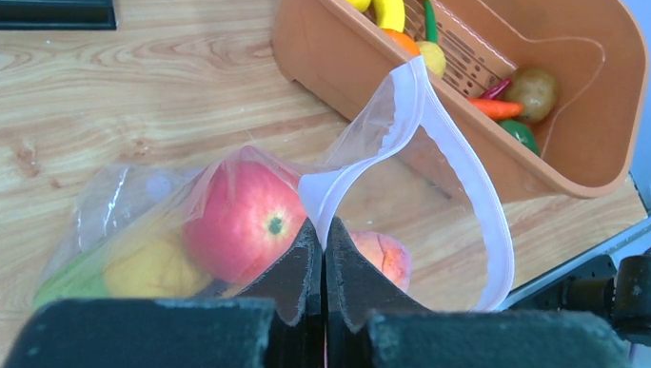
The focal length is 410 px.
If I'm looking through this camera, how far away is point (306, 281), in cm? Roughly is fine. The camera sees point (306, 281) at a depth of 9 centimetres.
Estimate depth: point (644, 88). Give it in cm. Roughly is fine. Point (644, 88) lies at roughly 43 centimetres from the camera.
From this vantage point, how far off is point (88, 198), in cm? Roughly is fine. The distance between the lens and point (88, 198) is 36 centimetres.
